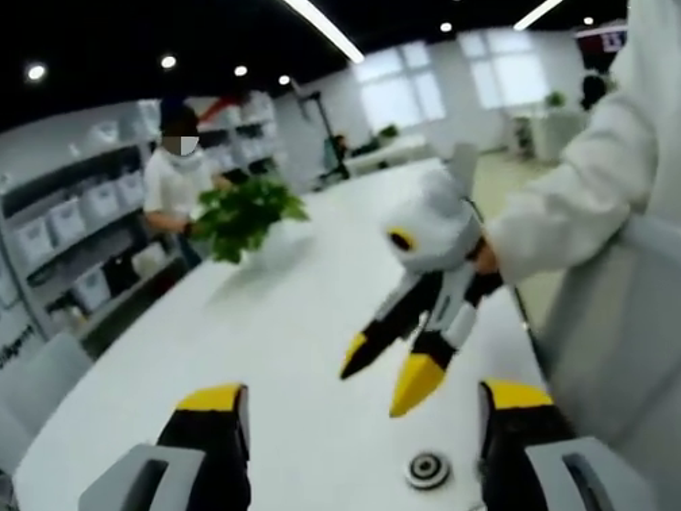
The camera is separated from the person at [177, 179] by 1.322 m.
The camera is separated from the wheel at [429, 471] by 0.197 m.
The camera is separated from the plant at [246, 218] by 0.765 m.
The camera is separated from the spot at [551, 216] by 0.224 m.
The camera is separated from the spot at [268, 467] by 0.267 m.
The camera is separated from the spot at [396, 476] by 0.219 m.
